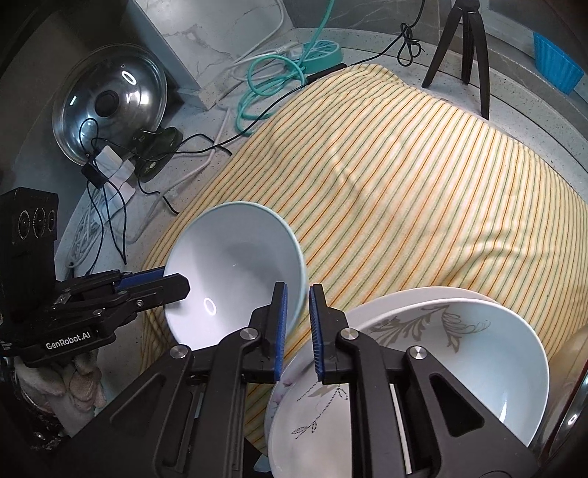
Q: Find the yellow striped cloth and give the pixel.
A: 404,191
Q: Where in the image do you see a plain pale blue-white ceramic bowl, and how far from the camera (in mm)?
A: 235,272, 168 mm
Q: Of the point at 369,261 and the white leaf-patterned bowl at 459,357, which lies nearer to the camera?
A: the white leaf-patterned bowl at 459,357
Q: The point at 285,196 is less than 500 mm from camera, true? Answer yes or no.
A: yes
